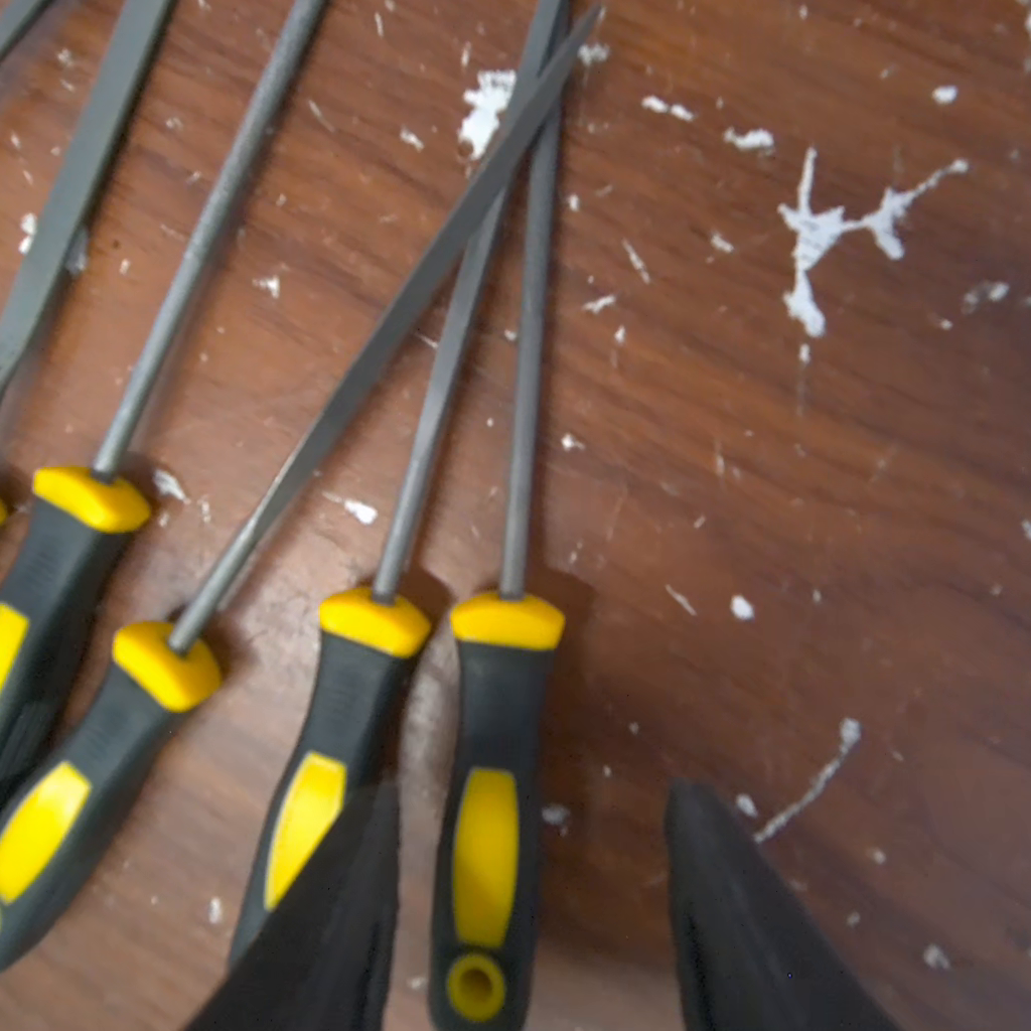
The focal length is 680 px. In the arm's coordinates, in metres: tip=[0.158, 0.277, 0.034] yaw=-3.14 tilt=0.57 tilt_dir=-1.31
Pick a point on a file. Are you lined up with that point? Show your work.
File: at (490, 775)
Spot straight below the gripper: (530, 815)
Gap right in the picture ≈ -0.005 m
Gap up in the picture ≈ 0.005 m
Picture right, in the arm's axes = (cos(yaw), sin(yaw)) = (cos(-3.14), sin(-3.14)) = (-1.000, -0.002)
Picture up, in the arm's axes = (-sin(yaw), cos(yaw)) = (0.002, -1.000)
Move = gap right × picture right + gap up × picture up = -0.005 × (-1.000, -0.002) + 0.005 × (0.002, -1.000) = (0.005, -0.005) m
New position = tip + move = (0.158, 0.277) + (0.005, -0.005) = (0.163, 0.272) m
Distance to move = √(0.005² + (-0.005)²) = 0.007 m
Lined up (within 0.02 m)? 0.007 < 0.02, so yes
